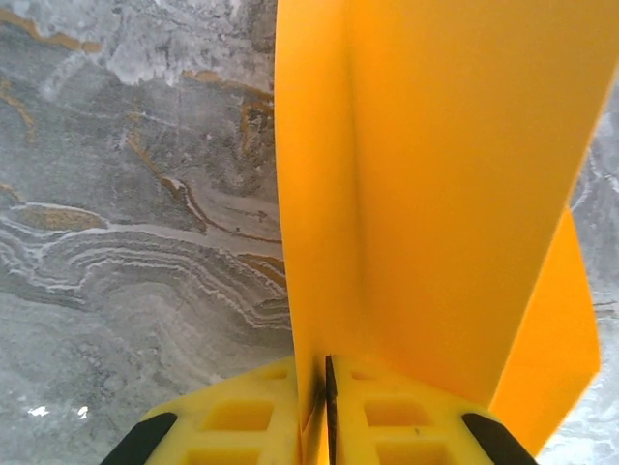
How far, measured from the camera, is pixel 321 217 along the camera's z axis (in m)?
0.093

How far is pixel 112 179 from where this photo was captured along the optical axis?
82 millimetres

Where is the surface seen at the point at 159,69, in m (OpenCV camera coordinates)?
(-0.034, -0.036, 0.082)

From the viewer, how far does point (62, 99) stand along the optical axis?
7.7 centimetres

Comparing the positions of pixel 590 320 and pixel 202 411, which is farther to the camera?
pixel 590 320

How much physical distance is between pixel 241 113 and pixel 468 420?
0.077 meters

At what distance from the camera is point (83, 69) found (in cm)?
7.7

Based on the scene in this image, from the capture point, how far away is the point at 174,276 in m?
0.089

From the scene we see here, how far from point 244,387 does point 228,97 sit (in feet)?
0.207

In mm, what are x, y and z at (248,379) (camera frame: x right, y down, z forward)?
(-13, 29, 76)

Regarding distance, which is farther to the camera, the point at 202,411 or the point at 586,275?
the point at 586,275

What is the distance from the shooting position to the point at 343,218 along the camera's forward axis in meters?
0.097

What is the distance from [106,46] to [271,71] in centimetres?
3.5

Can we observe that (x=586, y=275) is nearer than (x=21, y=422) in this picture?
No

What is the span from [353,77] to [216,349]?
75 millimetres

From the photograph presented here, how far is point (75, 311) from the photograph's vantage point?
83 mm

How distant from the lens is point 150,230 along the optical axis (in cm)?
8.6
